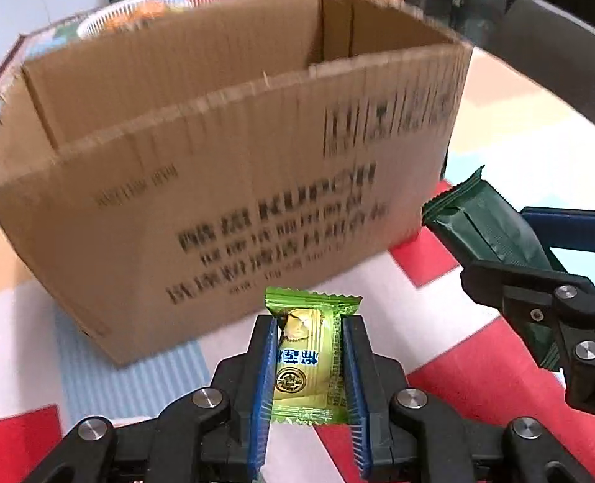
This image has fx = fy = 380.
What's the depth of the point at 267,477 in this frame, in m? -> 0.18 meters, roughly.
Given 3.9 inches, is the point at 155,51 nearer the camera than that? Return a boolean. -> False
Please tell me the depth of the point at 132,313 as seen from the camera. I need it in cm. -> 18 centimeters, roughly.
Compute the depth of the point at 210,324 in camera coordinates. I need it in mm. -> Maybe 222 millimeters.
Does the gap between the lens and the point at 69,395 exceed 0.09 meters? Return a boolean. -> True
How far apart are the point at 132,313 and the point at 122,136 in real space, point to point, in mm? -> Close to 99 millimeters.
